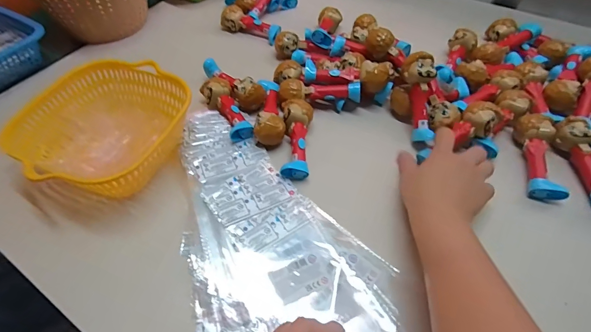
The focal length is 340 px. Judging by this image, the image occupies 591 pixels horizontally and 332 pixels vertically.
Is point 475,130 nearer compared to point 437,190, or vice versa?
point 437,190

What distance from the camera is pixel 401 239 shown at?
1.386 ft

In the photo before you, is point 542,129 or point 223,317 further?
point 542,129

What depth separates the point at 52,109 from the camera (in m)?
0.44

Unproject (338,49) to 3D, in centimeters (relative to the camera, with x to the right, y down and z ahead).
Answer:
(7.2, -19.7, 57.9)

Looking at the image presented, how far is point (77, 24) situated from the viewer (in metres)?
0.60

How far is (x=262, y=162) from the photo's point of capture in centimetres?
46.7

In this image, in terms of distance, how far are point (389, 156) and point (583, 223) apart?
10.45 inches

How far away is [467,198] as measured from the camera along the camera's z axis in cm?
39.1

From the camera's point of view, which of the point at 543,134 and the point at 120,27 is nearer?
the point at 543,134

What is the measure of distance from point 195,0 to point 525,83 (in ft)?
2.16

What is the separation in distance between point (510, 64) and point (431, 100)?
20.2cm

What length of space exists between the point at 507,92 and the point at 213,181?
44.8 centimetres

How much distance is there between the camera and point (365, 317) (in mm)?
360

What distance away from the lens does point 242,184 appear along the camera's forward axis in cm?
44.2

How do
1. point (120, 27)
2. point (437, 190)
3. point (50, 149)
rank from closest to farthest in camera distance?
point (437, 190) < point (50, 149) < point (120, 27)

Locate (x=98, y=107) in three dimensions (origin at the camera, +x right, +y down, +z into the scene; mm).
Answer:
(-298, -88, 493)

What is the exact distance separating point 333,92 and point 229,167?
200 mm

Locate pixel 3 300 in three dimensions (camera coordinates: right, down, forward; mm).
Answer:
(-723, 335, 815)

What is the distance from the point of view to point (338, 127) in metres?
0.53

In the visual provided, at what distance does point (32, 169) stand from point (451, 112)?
1.716 ft

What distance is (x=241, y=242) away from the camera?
39.5 cm

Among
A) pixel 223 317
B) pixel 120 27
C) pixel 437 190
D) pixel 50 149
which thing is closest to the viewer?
pixel 223 317
